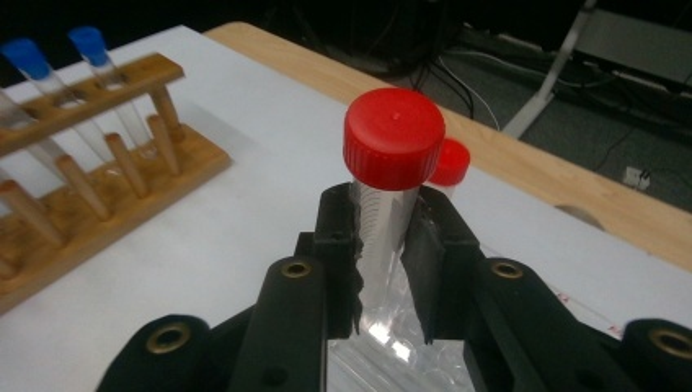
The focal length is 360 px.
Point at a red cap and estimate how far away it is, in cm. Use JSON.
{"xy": [395, 123], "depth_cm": 6.0}
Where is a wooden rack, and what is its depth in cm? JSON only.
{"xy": [59, 227], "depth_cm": 24.9}
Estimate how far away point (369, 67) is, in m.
1.596
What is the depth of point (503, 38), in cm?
190.2
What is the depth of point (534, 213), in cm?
29.7
